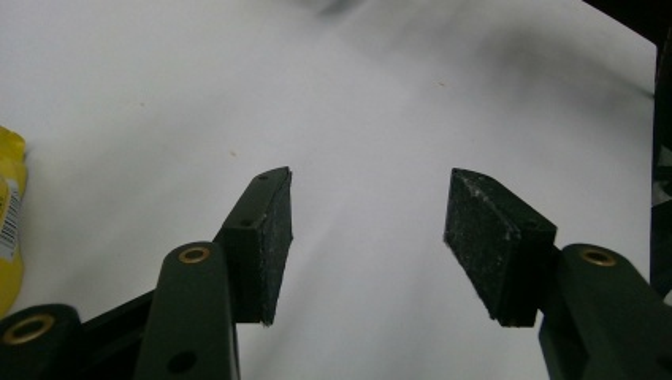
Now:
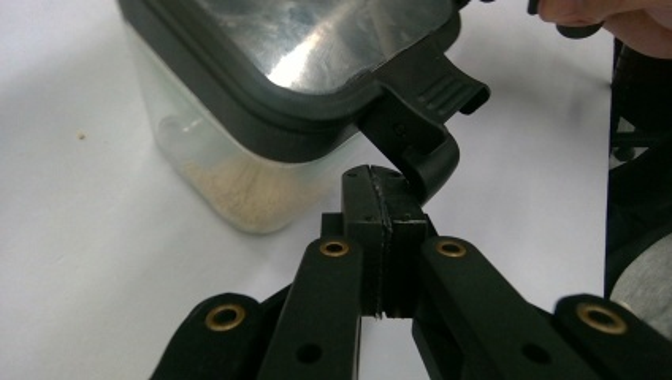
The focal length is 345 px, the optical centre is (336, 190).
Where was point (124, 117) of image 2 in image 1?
[260, 141]
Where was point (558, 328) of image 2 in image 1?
on the gripper
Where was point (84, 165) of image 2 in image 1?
[236, 175]
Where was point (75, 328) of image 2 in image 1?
hidden
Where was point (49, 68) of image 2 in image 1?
[210, 104]
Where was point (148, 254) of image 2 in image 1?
hidden
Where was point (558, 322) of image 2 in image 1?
on the gripper
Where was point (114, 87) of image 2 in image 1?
[252, 118]
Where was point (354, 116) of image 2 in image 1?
moved
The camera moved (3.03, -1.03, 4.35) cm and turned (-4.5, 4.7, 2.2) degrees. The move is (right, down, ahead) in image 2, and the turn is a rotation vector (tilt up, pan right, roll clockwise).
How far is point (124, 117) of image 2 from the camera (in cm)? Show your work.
In image 1: (260, 141)
Lens distortion: small
Without the rotation = (260, 141) rotated by (4.5, -4.7, -2.2) degrees = (226, 115)
Shift in x = 226 − 124 = 102 px
Pixels from centre = 226 − 336 = -110 px
Depth = (focal length × move right − pixels from centre × move ahead) ÷ shift = (345 × 3.03 − (-110) × 4.35) ÷ 102 = (1045.35 − (-478.5)) ÷ 102 = 1523.85 ÷ 102 = 14.9 cm
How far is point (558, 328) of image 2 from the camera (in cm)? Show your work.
In image 1: it moves with the camera, so can't triangulate
Estimated depth ≈ 5.8 cm
